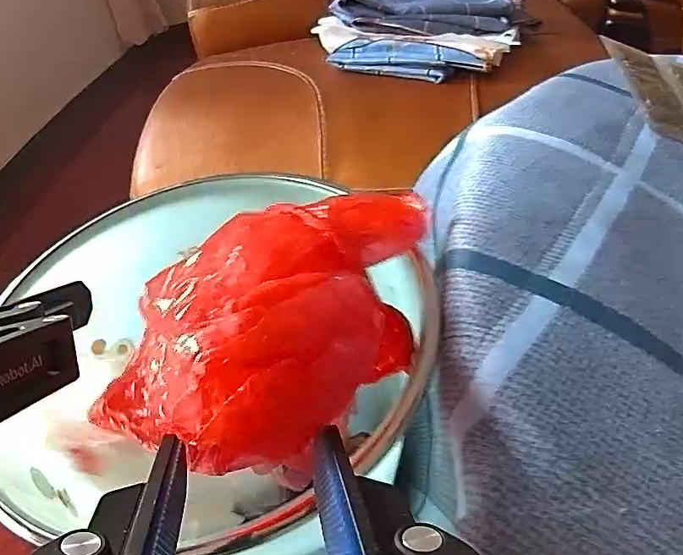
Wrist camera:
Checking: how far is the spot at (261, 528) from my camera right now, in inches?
5.5 in or so.
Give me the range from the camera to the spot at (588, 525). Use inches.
Maybe 4.6 in.
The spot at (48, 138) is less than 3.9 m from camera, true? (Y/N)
Y
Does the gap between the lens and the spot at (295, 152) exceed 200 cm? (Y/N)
N
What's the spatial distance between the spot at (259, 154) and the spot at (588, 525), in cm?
Best guess: 80.7 cm.
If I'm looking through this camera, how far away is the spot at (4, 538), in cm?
Maybe 68.9 cm.
